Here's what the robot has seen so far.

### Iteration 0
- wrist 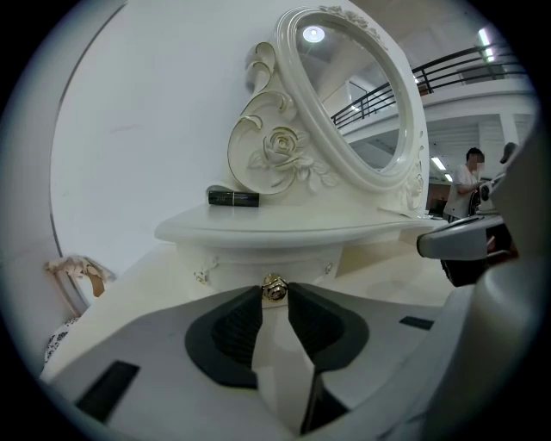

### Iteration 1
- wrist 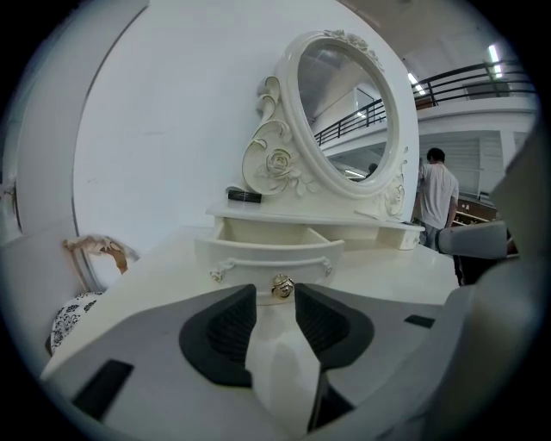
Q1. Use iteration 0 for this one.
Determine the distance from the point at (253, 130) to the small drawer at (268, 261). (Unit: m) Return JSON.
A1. {"estimate_m": 0.189}

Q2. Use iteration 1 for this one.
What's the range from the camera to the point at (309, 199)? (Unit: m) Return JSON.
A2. {"estimate_m": 0.333}

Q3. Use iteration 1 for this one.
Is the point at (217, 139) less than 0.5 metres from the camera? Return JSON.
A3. {"estimate": true}

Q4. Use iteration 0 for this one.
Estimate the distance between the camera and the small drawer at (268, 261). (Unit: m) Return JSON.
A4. {"estimate_m": 0.110}

